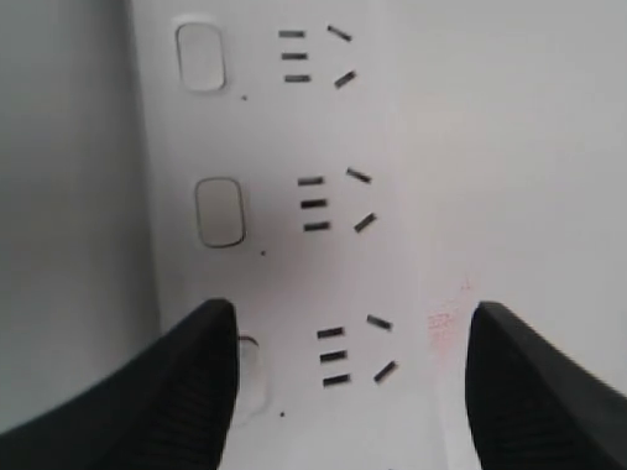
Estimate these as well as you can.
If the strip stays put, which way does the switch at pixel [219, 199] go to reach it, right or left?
Right.
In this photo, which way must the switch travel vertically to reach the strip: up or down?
Down.
